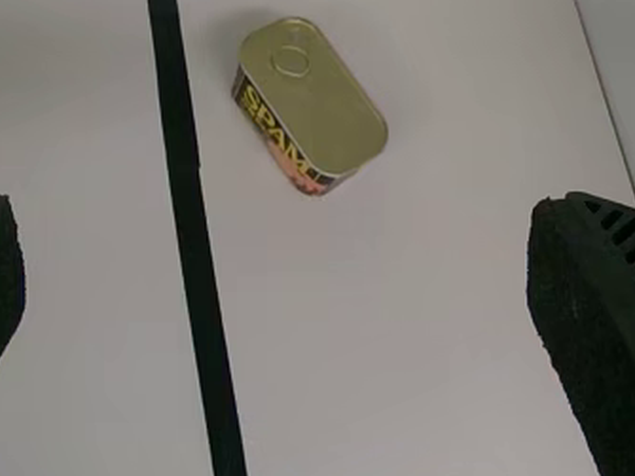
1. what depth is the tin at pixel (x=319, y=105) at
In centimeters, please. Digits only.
42.7
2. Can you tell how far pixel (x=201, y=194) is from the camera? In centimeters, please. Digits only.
44.7
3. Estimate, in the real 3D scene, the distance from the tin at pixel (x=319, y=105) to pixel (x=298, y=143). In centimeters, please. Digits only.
2.7
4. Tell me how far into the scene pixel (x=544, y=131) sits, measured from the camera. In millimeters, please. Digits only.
520
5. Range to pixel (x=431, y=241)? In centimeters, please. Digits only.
47.6
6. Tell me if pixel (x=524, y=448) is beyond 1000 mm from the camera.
No
